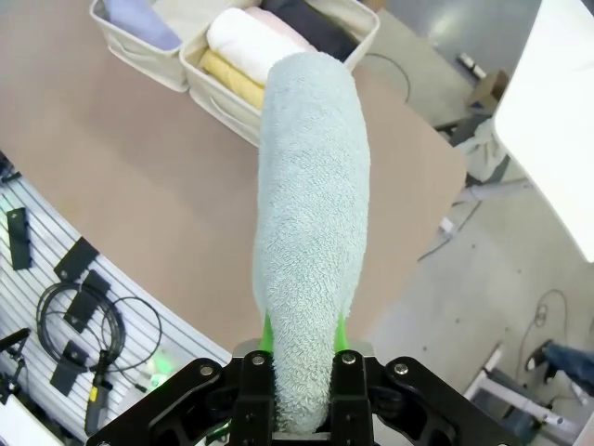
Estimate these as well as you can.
Question: Along the viewing direction, how far away is the counter seen at column 139, row 186?
(A) 55.4 centimeters
(B) 28.7 centimeters
Answer: (A)

Question: Along the viewing direction, how far away is the teal towel seen at column 311, row 205?
(A) 2.9 centimeters
(B) 6.2 centimeters
(C) 13.2 centimeters
Answer: (C)

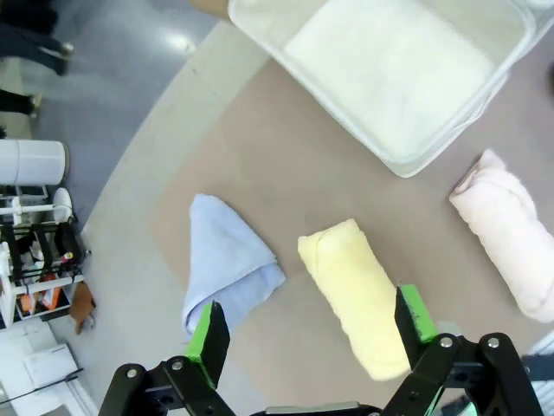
Question: Along the viewing direction, how far away is the lavender-blue cone seen at column 227, row 264?
(A) 19.8 centimeters
(B) 79.6 centimeters
(C) 159.8 centimeters
(D) 39.7 centimeters
Answer: (D)

Question: Along the viewing direction, how far away is pixel column 380, row 104?
(A) 11.8 centimeters
(B) 38.8 centimeters
(C) 70.5 centimeters
(D) 21.4 centimeters
Answer: (B)

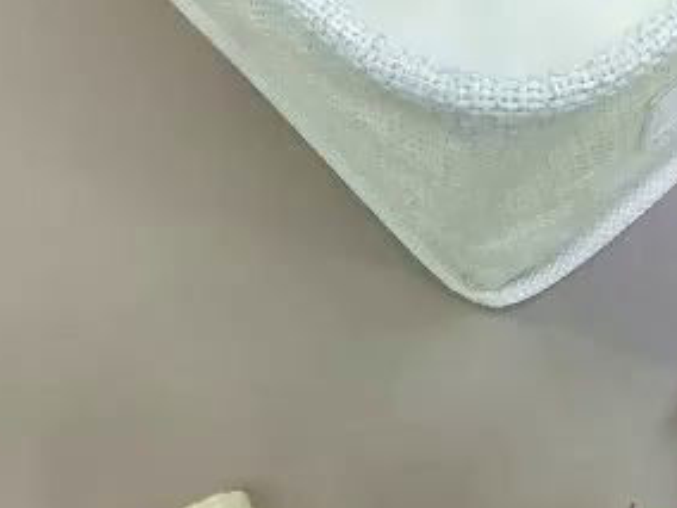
Question: Along the viewing direction, how far away is pixel column 618, row 29?
(A) 25.1 centimeters
(B) 14.1 centimeters
Answer: (A)

Question: Along the viewing direction, how far away is pixel column 94, row 27?
(A) 28.7 centimeters
(B) 56.3 centimeters
(C) 40.2 centimeters
(D) 20.5 centimeters
Answer: (A)

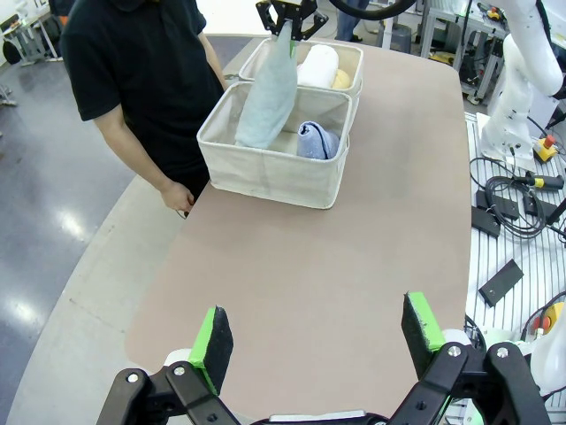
Question: Along the viewing direction, how far away is the lavender-blue towel seen at column 317, row 141?
(A) 10.7 centimeters
(B) 18.4 centimeters
(C) 31.7 centimeters
(D) 54.7 centimeters
Answer: (D)

Question: Along the viewing direction, how far away is the brown table seen at column 354, row 266?
(A) 119.5 centimeters
(B) 59.1 centimeters
Answer: (B)

